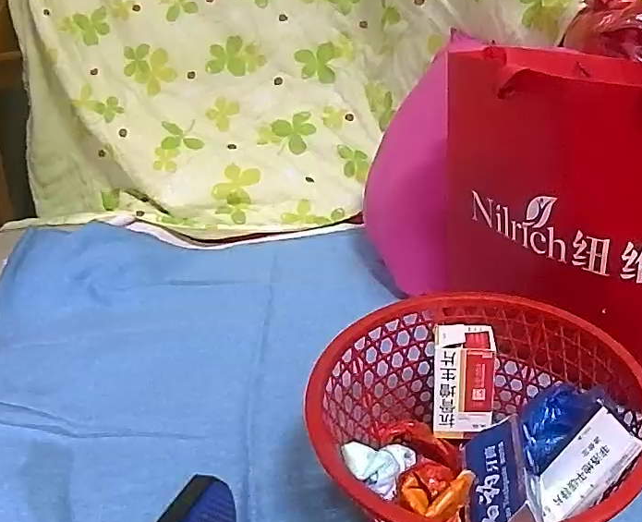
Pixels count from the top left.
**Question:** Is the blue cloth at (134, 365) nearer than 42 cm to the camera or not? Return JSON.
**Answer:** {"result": false}

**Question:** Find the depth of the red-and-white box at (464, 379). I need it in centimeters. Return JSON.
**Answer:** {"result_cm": 42.2}

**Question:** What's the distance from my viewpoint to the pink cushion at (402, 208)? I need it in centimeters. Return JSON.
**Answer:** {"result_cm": 74.2}

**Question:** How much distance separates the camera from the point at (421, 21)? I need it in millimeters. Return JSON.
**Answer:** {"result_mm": 978}

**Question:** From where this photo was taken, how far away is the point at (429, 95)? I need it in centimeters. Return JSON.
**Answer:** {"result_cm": 80.9}

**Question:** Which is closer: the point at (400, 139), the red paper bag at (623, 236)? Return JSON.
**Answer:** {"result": "red paper bag at (623, 236)"}

